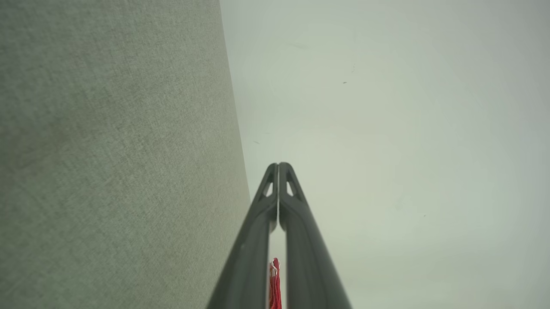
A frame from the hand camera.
Input: How far away does pixel 306,22 sit from the point where this was shot? (in cm) No need to be exact.
Output: The depth is 43 cm.
Input: How far is it from pixel 305,19 over to pixel 45,102? (in cm) No need to be exact.
Output: Estimated: 47 cm.
Input: Find the distance between pixel 305,19 and the camera. (in cm) No need to be exact.
Output: 43 cm or so.
Input: Depth to pixel 45,102, please. (in cm) No need to be exact.
Output: Pixel 45,102 sits about 10 cm away.
